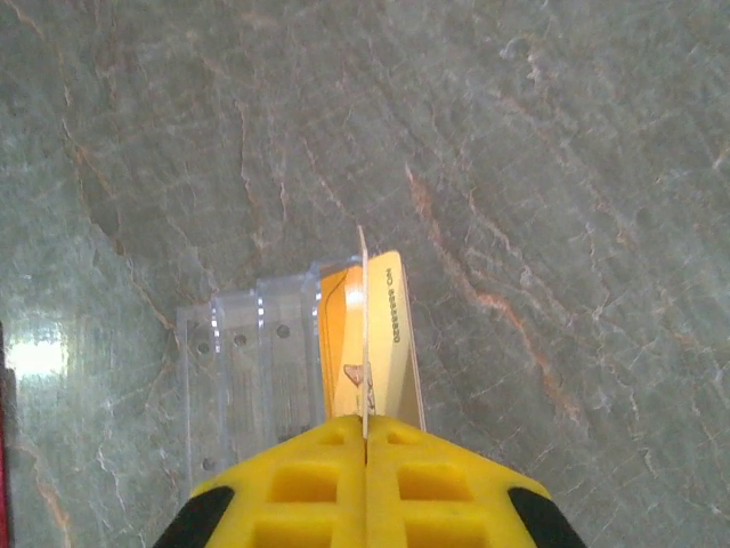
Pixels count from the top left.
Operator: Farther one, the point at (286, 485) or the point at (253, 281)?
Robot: the point at (253, 281)
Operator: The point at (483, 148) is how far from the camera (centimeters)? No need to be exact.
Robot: 29 centimetres
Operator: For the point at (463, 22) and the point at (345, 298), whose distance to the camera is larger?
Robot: the point at (463, 22)
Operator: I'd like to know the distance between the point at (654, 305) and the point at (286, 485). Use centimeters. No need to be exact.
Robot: 28 centimetres
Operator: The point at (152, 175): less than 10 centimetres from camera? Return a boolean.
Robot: false
